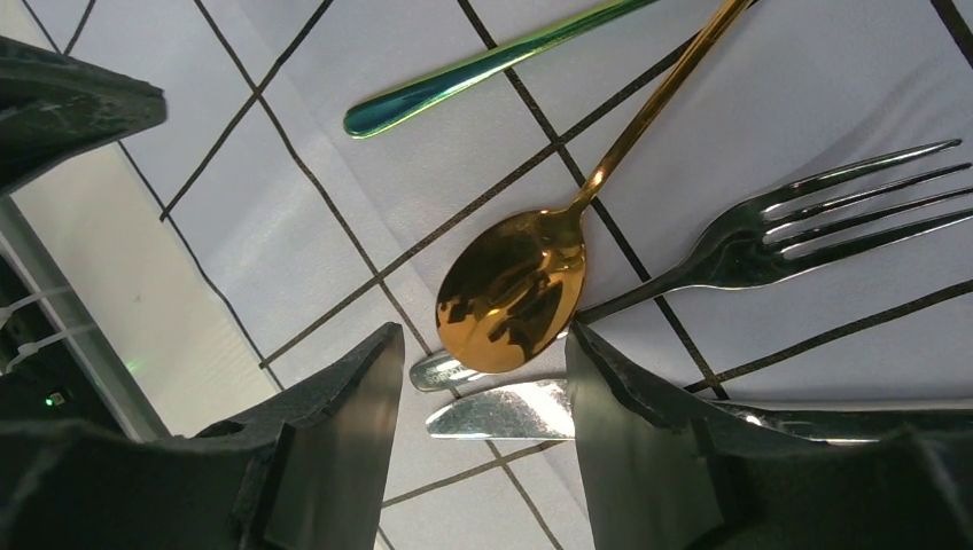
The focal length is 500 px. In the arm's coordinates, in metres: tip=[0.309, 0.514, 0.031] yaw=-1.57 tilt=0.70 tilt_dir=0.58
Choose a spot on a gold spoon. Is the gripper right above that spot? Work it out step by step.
Gold spoon: at (508, 297)
Spot straight below the gripper: (485, 331)
Error right in the image ≈ 0.008 m
Error up in the image ≈ 0.013 m
Image right, in the arm's axes = (cos(yaw), sin(yaw)) = (cos(-1.57), sin(-1.57)) = (0.001, -1.000)
Image up, in the arm's axes = (-sin(yaw), cos(yaw)) = (1.000, 0.001)
Move = error right * image right + error up * image up = 0.008 * (0.001, -1.000) + 0.013 * (1.000, 0.001) = (0.013, -0.008) m
Goal = tip + move = (0.309, 0.514) + (0.013, -0.008) = (0.322, 0.506) m
Length of the move = sqrt(0.013^2 + (-0.008)^2) = 0.015 m
Lined up (within 0.02 m)? 0.015 < 0.02, so yes
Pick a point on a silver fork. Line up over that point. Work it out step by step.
Silver fork: at (738, 258)
Spot straight below the gripper: (485, 331)
Error right in the image ≈ 0.066 m
Error up in the image ≈ 0.027 m
Image right, in the arm's axes = (cos(yaw), sin(yaw)) = (cos(-1.57), sin(-1.57)) = (0.001, -1.000)
Image up, in the arm's axes = (-sin(yaw), cos(yaw)) = (1.000, 0.001)
Move = error right * image right + error up * image up = 0.066 * (0.001, -1.000) + 0.027 * (1.000, 0.001) = (0.027, -0.066) m
Goal = tip + move = (0.309, 0.514) + (0.027, -0.066) = (0.336, 0.448) m
Length of the move = sqrt(0.027^2 + (-0.066)^2) = 0.071 m
Already lined up (within 0.02 m)? 0.071 >= 0.02, so no
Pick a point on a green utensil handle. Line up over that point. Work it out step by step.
Green utensil handle: at (399, 103)
Spot straight below the gripper: (485, 331)
Error right in the image ≈ -0.036 m
Error up in the image ≈ 0.065 m
Image right, in the arm's axes = (cos(yaw), sin(yaw)) = (cos(-1.57), sin(-1.57)) = (0.001, -1.000)
Image up, in the arm's axes = (-sin(yaw), cos(yaw)) = (1.000, 0.001)
Move = error right * image right + error up * image up = -0.036 * (0.001, -1.000) + 0.065 * (1.000, 0.001) = (0.065, 0.036) m
Goal = tip + move = (0.309, 0.514) + (0.065, 0.036) = (0.374, 0.550) m
Length of the move = sqrt(0.065^2 + 0.036^2) = 0.074 m
Already lined up (within 0.02 m)? 0.074 >= 0.02, so no
